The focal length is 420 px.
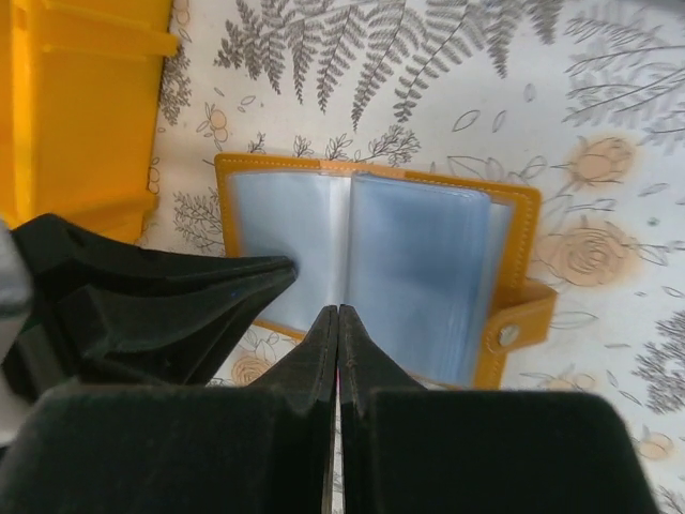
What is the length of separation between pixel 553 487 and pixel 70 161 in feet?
0.743

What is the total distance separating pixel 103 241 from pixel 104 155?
0.085 meters

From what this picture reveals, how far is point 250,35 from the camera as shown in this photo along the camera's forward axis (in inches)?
7.96

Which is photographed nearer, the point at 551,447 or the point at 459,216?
the point at 551,447

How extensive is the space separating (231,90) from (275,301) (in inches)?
4.61

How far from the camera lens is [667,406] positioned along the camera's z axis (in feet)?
0.605

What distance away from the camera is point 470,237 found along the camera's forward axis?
183mm

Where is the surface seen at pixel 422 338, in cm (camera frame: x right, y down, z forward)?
(3.9, 3.8, 20.6)

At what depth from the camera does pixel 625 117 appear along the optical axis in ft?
0.515

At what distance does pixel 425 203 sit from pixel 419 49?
2.56 inches

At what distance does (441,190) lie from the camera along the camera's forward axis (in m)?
0.183

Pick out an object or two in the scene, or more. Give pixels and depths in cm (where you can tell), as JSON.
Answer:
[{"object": "clear sleeves", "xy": [284, 229]}, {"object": "yellow bin", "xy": [75, 107], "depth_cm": 18.4}]

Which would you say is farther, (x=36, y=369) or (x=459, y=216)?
(x=459, y=216)

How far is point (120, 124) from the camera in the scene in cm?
21.5

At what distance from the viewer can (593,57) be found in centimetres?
15.5

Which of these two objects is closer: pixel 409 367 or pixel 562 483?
pixel 562 483

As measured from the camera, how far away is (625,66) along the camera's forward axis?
0.499 ft

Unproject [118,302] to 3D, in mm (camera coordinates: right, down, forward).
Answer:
(-73, 13, 135)
